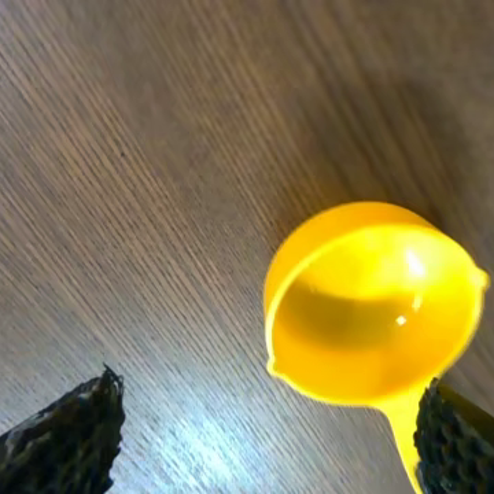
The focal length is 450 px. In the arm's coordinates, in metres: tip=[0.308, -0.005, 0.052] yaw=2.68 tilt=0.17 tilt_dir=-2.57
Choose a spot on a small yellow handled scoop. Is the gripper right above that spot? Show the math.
Small yellow handled scoop: at (372, 302)
Going straight down, the gripper lands at: (259, 285)
Error right in the picture ~ 0.040 m
Error up in the picture ~ -0.006 m
Picture right, in the arm's axes = (cos(yaw), sin(yaw)) = (cos(2.68), sin(2.68)) = (-0.895, 0.445)
Picture up, in the arm's axes = (-sin(yaw), cos(yaw)) = (-0.445, -0.895)
Move = error right * picture right + error up * picture up = 0.040 * (-0.895, 0.445) + (-0.006) * (-0.445, -0.895) = (-0.033, 0.023) m
Goal = tip + move = (0.308, -0.005) + (-0.033, 0.023) = (0.275, 0.018) m
Distance to move = sqrt((-0.033)**2 + 0.023**2) = 0.040 m
Lined up (within 0.02 m)? 0.040 >= 0.02, so no
